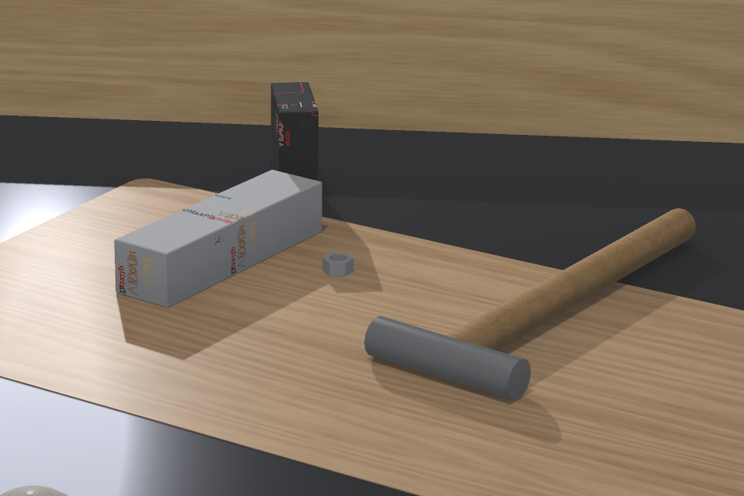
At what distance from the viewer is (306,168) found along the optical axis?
169.5cm

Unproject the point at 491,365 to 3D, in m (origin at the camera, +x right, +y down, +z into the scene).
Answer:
(0.074, 0.073, 1.393)

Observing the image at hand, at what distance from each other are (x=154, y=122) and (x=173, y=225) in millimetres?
357

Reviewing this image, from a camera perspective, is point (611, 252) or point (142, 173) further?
point (142, 173)

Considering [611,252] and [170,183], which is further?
[170,183]

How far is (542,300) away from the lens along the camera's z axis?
1493 mm

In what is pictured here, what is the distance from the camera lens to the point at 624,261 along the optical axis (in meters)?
1.571

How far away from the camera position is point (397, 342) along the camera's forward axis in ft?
4.695

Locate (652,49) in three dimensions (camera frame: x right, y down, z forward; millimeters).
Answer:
(237, -168, 1895)

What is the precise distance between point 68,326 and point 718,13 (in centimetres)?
67.2

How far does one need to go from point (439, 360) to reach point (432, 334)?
21 millimetres

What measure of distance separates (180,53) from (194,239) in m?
0.423

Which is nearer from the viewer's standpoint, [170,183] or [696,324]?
[696,324]

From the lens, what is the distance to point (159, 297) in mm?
1529

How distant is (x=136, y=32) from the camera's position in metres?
1.925

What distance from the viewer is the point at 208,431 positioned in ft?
4.434

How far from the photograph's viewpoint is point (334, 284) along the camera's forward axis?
157.3cm
